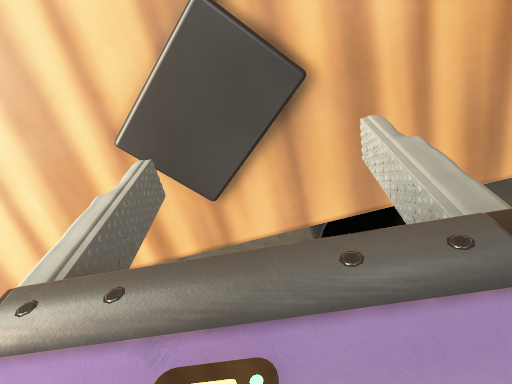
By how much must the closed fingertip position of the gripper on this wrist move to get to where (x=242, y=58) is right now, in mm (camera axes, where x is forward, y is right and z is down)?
(17, -9, -61)

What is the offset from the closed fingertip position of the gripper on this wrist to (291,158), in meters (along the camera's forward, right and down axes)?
(0.055, 0.024, -0.006)

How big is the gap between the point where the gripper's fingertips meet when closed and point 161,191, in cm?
5.6

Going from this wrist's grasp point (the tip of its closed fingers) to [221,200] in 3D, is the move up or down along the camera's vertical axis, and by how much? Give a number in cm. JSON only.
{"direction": "down", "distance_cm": 2.4}

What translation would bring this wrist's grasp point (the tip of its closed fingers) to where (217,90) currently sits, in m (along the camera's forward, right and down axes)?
(0.025, -0.024, -0.045)

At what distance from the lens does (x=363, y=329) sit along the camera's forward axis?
0.172ft

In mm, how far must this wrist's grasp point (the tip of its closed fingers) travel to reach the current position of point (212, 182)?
63

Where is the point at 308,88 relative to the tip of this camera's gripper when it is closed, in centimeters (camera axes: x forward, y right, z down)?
(3.4, 3.3, -4.8)

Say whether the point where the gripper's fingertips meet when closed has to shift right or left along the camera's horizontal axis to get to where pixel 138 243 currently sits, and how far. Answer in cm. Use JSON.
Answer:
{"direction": "left", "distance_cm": 5.3}

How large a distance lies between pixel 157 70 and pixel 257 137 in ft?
0.240

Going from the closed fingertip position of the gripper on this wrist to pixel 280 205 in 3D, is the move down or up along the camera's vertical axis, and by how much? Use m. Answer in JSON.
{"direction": "down", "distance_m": 0.028}

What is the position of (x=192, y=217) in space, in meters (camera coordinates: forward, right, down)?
(0.261, -0.048, 0.019)

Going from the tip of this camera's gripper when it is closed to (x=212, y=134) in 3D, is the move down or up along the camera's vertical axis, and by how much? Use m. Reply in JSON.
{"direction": "up", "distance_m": 0.020}

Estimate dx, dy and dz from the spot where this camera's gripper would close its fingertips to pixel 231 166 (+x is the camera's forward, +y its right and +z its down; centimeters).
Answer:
(4.9, -1.7, 0.0)

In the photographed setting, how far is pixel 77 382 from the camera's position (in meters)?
0.055

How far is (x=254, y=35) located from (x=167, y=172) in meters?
0.104

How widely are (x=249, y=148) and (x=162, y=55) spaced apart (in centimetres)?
7.7

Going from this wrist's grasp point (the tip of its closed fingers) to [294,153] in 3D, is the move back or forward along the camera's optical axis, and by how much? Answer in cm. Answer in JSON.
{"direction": "forward", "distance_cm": 5.4}

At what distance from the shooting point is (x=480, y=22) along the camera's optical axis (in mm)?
203

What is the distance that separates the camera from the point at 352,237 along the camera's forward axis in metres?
0.074
